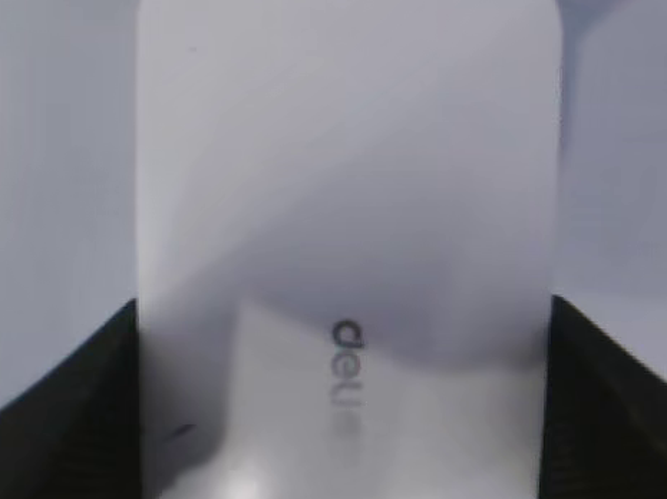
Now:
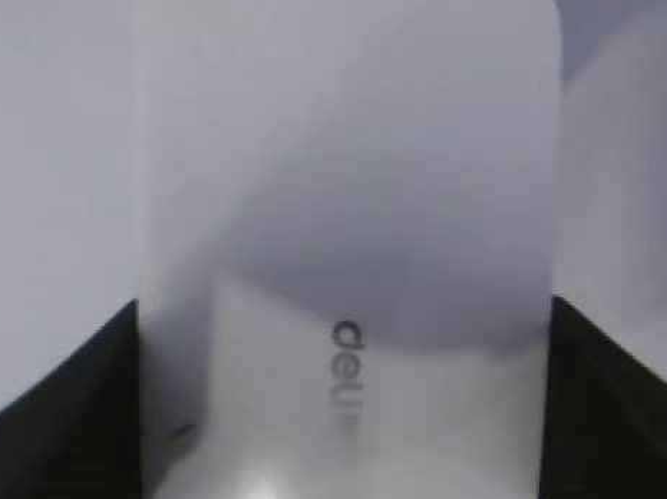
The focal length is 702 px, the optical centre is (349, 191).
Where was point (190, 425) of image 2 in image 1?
moved
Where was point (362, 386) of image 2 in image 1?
moved
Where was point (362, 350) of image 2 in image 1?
moved
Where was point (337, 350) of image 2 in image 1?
moved
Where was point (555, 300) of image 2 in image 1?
on the gripper
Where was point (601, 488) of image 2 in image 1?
on the gripper
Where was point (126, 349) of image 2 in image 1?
on the gripper
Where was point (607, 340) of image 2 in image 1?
on the gripper
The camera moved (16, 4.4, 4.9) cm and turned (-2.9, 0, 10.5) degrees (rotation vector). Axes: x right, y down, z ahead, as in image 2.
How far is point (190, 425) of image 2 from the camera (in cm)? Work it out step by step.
Same point in image 1: it moved, so can't triangulate
Estimated depth ≈ 10.7 cm
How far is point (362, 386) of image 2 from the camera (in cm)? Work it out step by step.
Same point in image 1: it moved, so can't triangulate
Estimated depth ≈ 10.8 cm
